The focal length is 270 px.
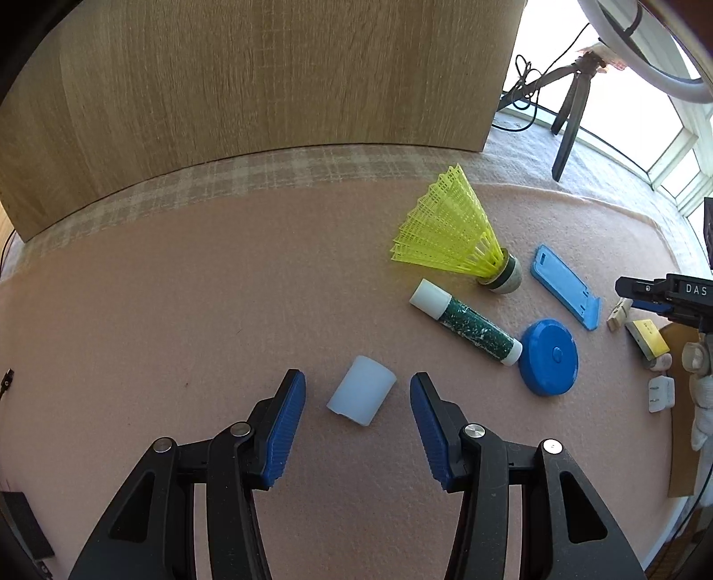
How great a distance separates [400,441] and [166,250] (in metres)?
0.180

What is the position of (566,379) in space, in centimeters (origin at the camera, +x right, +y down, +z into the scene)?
(13.0, 4.7, 13.0)

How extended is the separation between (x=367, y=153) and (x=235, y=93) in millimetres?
117

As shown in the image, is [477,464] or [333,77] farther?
[333,77]

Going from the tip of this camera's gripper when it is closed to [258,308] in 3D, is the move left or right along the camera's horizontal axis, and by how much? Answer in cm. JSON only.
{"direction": "left", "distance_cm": 5.3}

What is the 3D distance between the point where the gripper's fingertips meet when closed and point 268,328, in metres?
0.051

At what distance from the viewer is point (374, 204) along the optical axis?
0.580 ft

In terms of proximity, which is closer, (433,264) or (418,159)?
(433,264)

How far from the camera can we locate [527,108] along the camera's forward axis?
300 mm

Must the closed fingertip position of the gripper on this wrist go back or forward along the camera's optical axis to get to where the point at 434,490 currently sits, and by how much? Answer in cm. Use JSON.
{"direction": "back", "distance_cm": 1.9}

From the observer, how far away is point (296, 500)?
103 millimetres

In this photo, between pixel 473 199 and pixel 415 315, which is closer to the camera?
pixel 473 199

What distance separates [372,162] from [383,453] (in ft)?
0.659

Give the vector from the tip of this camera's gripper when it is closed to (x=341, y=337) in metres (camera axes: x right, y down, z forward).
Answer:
(-0.009, -0.018, 0.008)

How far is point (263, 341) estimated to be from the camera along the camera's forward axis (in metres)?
0.133

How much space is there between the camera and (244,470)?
0.062m

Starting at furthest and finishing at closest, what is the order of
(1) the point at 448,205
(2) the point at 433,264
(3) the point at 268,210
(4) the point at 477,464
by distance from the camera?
1. (3) the point at 268,210
2. (2) the point at 433,264
3. (1) the point at 448,205
4. (4) the point at 477,464

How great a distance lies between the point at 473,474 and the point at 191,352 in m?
0.138

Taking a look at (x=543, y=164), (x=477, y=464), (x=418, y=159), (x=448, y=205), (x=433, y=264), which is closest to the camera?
(x=477, y=464)

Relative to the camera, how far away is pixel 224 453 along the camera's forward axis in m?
0.063

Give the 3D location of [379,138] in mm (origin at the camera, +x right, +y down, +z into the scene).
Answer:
(18, -141, 203)

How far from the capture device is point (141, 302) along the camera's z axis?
13.0 centimetres

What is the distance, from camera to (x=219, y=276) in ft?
0.470

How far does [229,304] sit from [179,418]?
0.224 feet

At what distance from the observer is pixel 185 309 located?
13.3 cm

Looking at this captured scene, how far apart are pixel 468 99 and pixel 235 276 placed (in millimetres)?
236

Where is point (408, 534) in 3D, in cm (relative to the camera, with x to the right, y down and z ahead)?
(2.6, 11.6, 10.1)
